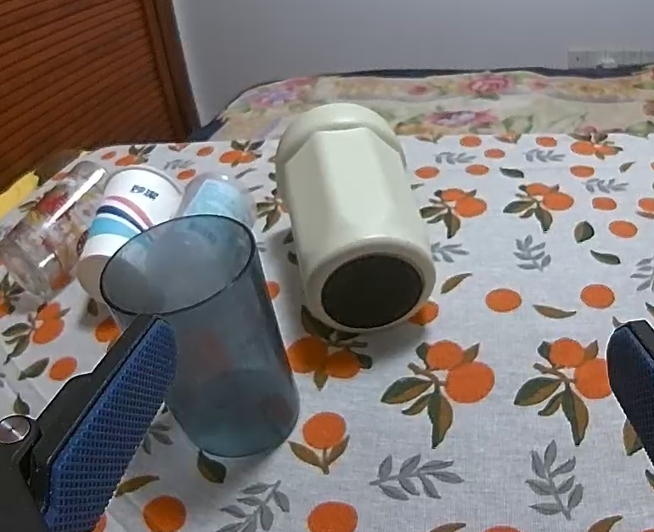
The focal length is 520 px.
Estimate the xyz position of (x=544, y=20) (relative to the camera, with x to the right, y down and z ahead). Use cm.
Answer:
(90.9, -101.6, 188.8)

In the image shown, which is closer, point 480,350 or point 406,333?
point 480,350

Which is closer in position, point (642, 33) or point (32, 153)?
point (32, 153)

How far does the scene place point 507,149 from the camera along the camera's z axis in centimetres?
44.1

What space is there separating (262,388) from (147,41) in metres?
1.33

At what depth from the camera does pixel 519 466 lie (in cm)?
20.9

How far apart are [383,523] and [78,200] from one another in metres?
0.32

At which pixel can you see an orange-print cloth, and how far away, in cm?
(576, 371), 24.2 cm

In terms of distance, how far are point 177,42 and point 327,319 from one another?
93.32 inches

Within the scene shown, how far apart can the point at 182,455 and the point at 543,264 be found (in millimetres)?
238

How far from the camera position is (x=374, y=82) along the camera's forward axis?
1.44m

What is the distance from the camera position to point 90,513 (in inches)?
3.01

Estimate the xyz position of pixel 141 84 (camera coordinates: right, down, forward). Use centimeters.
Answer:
(-50.9, -46.2, 128.1)

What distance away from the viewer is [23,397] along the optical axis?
0.931 feet

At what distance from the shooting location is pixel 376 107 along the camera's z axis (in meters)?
1.30

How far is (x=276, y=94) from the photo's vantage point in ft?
4.73

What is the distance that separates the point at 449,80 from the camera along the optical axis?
138.4cm

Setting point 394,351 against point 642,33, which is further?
point 642,33
